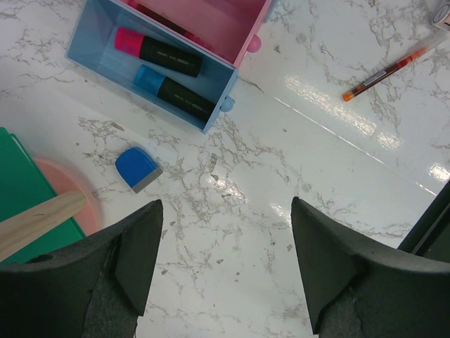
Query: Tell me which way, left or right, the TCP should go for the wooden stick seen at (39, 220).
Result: left
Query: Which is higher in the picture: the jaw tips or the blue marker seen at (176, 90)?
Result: the blue marker seen at (176, 90)
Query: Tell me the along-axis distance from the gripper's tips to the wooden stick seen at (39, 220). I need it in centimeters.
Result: 5.6 centimeters
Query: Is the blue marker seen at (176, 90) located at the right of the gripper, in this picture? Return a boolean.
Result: false
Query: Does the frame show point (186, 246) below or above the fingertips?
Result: below
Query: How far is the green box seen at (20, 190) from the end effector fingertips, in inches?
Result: 13.1 inches
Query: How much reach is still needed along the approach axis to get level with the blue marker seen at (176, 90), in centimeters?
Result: 21.1 centimeters
